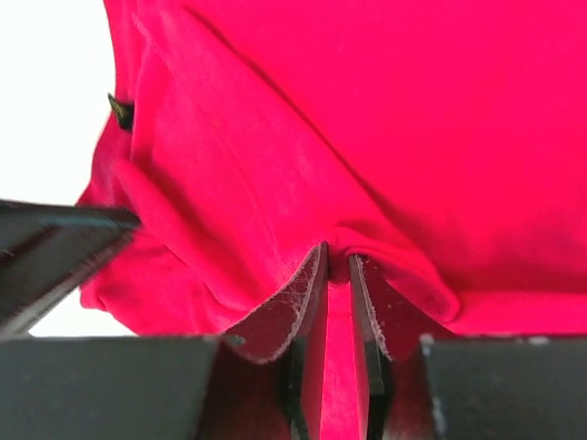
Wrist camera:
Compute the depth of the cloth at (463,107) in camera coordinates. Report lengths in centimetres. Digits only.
14.3
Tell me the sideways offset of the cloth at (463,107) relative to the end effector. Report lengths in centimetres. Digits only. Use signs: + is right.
+4.1
